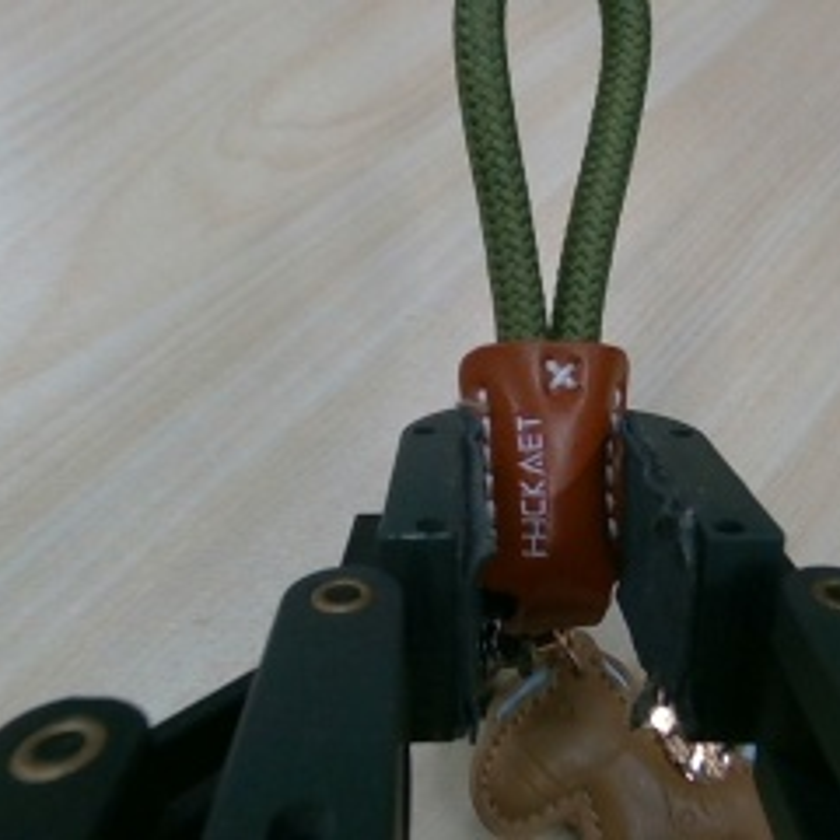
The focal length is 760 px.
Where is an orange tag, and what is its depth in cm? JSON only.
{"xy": [544, 386], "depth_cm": 9.1}
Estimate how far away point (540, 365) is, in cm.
9.2
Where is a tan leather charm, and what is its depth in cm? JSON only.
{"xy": [572, 771], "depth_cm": 9.4}
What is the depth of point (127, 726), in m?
0.058
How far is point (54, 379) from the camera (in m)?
0.162
